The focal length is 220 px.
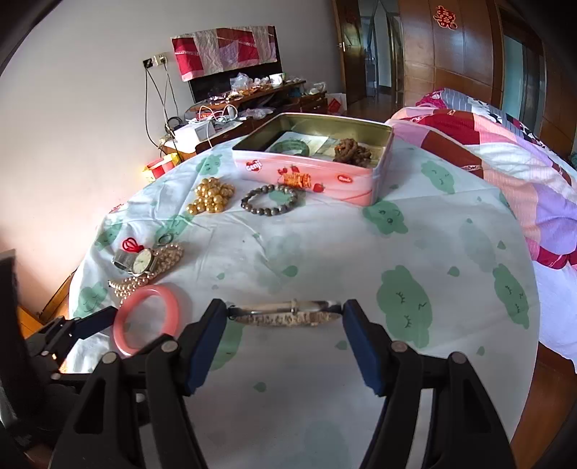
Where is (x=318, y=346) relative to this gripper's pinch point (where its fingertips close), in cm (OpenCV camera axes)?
(2.5, 3.3, 1.2)

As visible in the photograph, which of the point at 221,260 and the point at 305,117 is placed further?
the point at 305,117

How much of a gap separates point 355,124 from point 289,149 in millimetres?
115

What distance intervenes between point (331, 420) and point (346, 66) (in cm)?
345.5

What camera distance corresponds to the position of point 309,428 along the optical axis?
0.102m

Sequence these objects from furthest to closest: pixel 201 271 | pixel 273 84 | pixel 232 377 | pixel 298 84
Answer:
1. pixel 298 84
2. pixel 273 84
3. pixel 201 271
4. pixel 232 377

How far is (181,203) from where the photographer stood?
0.950 ft

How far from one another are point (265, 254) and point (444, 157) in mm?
481

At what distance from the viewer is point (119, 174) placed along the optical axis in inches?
44.23

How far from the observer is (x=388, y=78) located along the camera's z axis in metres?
2.995

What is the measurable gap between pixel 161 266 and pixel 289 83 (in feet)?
5.743

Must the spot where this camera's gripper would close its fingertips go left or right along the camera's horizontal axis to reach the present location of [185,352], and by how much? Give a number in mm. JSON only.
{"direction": "left", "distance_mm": 37}

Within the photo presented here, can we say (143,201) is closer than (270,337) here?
No

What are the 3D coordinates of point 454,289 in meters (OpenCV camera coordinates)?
(0.146, 0.036, 0.141)

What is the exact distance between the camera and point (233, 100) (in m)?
1.144

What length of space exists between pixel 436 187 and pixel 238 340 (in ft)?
0.912

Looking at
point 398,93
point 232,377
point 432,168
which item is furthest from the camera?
point 398,93

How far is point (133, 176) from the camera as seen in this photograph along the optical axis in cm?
121.4

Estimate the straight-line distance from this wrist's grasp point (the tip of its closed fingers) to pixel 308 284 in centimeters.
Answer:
5.3

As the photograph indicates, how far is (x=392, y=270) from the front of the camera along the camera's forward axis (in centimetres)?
17.0

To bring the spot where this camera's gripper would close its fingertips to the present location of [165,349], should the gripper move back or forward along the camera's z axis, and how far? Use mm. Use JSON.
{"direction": "back", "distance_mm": 60}

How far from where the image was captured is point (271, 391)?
0.123 m

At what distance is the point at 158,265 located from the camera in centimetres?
20.2

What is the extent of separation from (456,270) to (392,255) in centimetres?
6.5

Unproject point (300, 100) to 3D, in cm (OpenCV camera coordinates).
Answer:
(15.7, -117.1, 150.1)

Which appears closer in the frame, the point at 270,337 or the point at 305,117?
the point at 270,337

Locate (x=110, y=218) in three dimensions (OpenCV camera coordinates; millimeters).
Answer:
(-296, -49, 297)
